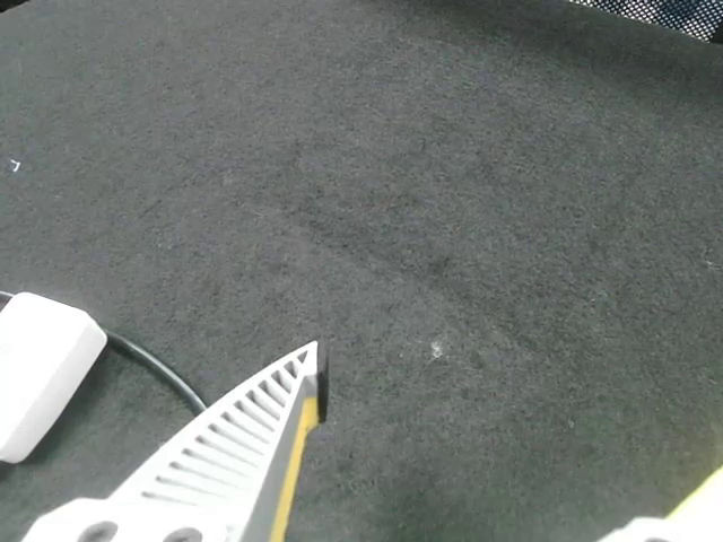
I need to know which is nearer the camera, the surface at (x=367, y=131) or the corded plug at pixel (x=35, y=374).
It looks like the corded plug at pixel (x=35, y=374) is nearer.
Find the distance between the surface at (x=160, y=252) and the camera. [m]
0.213m or so.
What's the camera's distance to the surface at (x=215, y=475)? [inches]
Depth: 3.4in.
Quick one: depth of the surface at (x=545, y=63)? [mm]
Maybe 291mm.
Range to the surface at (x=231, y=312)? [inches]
The surface at (x=231, y=312) sits about 7.7in away.
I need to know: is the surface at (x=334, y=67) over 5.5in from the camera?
Yes.
